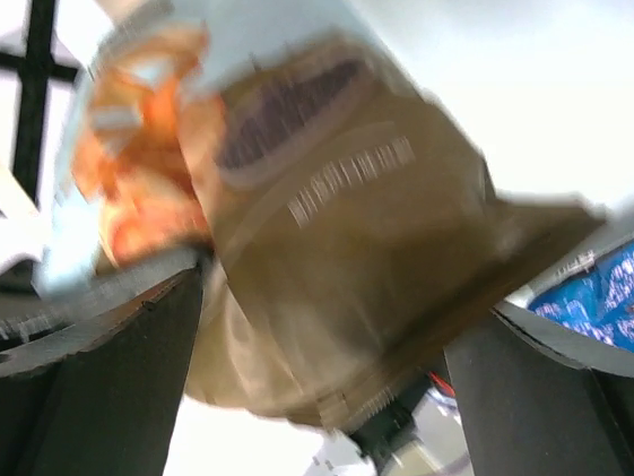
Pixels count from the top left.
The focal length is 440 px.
Operator: In this photo, does pixel [510, 436] lie less than 6.8 inches from the point the shot was taken from? Yes or no?
Robot: yes
Operator: Need the farther of pixel [19, 439] and pixel [486, 45] from the camera.
Robot: pixel [486, 45]
Operator: What's the camera depth reading for pixel [498, 235]? No need to be exact.
Robot: 4 inches
Operator: Tell me how far into the scene pixel [133, 167] sits, measured from the camera. No need to be exact.
Robot: 6 inches
Operator: Give the depth of pixel [405, 403] relative to the camera. No need to be exact.
Robot: 22 inches
Operator: I want to know how far pixel [496, 340] is from the camera. No need to be exact.
Robot: 4 inches
